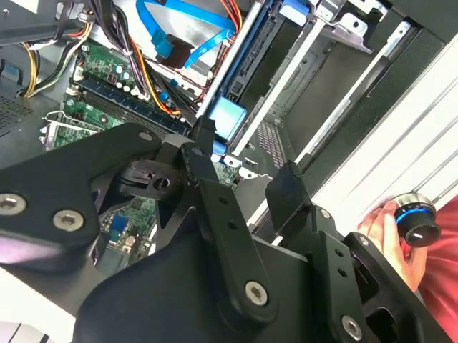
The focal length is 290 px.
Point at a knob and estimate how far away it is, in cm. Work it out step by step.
Location: (415, 218)
Edge pixels: (410, 192), (423, 246)
Apparent size = √((423 - 410)² + (246 - 192)²) = 56 px
Real size ≈ 7.8 cm
Depth = focal length · real size / apparent size = 290 · 7.8 / 56 = 40.4 cm
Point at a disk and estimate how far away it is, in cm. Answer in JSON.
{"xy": [229, 118], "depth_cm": 20.4}
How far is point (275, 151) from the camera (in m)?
0.276
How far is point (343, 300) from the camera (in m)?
0.072
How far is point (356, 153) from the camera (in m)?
0.388
